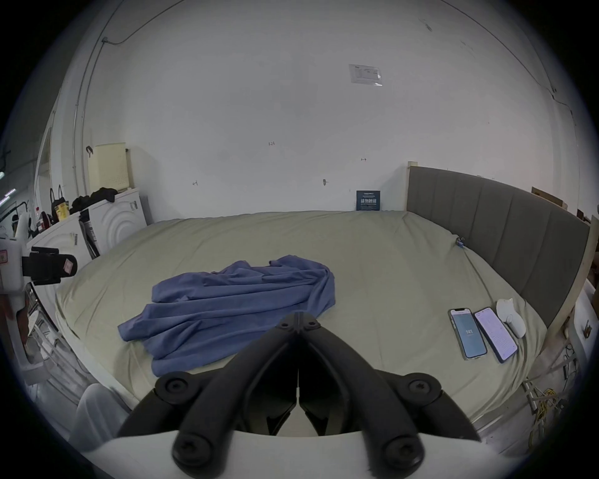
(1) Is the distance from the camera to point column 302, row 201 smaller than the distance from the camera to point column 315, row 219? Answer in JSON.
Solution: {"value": false}
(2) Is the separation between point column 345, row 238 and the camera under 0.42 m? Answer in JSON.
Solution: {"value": false}
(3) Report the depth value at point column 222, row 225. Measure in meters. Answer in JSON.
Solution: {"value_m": 0.978}
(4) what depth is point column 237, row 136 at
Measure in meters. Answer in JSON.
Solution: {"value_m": 1.065}
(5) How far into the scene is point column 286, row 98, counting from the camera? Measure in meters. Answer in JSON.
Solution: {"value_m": 0.942}
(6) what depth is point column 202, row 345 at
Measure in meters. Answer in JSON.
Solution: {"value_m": 0.290}
